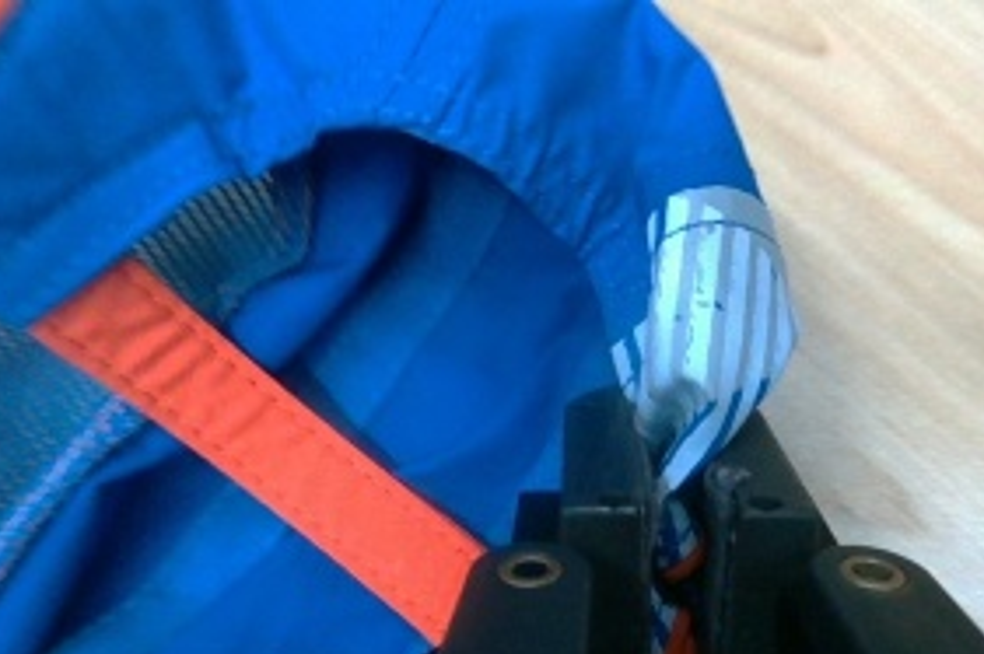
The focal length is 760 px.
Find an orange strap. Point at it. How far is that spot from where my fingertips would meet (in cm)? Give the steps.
Where the fingertips would meet: pixel (640, 463), depth ≈ 11.2 cm
Orange strap: pixel (124, 330), depth ≈ 8.4 cm
Ahead = object depth − fingertip depth = 8.4 − 11.2 = -2.8 cm
Right of the fingertips ≈ -5.9 cm
Down from the fingertips ≈ -1.6 cm
Distance = √(ahead² + right² + down²) = √((-2.8)² + (-5.9)² + (-1.6)²) = 6.7 cm
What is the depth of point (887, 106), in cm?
14.5
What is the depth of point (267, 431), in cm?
8.7
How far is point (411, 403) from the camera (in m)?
0.106
